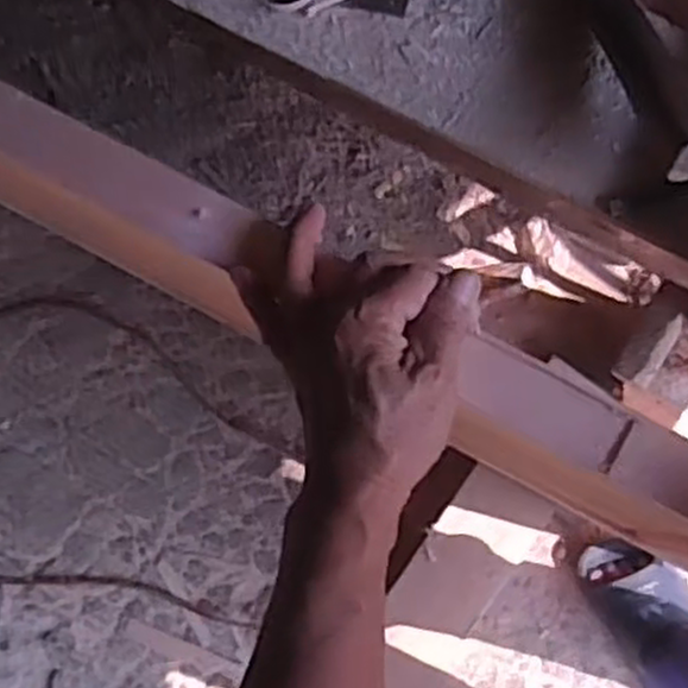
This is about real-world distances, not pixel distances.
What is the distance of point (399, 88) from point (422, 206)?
0.661 m

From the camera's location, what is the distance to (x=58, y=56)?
1392 millimetres

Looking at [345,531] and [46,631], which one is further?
[46,631]

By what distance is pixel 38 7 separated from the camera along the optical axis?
4.418 feet

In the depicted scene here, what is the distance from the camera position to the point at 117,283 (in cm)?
137.5

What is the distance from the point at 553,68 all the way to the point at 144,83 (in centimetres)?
89.4

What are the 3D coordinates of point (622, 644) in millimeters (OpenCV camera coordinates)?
(372, 401, 1195)

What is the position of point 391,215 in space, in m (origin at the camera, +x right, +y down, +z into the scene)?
(0.069, -0.178, 1.308)

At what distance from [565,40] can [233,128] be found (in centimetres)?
77.5

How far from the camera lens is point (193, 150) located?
4.515ft

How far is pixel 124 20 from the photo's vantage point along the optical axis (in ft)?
4.412

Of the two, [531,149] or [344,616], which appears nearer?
[344,616]

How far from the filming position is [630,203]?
59.1 centimetres

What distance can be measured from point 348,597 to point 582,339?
0.949m

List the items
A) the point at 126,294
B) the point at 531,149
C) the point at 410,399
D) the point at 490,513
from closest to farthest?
the point at 410,399 → the point at 531,149 → the point at 490,513 → the point at 126,294

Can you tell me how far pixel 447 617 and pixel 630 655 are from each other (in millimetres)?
253

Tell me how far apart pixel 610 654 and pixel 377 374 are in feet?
3.088

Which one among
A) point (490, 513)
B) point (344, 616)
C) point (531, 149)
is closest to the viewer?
point (344, 616)

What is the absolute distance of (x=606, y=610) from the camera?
120.1cm

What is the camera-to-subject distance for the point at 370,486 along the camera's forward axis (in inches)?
16.10

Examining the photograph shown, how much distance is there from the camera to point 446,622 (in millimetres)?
1171

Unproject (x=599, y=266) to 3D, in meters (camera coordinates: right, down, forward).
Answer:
(0.359, -0.107, 1.281)

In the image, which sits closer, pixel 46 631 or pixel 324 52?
pixel 324 52
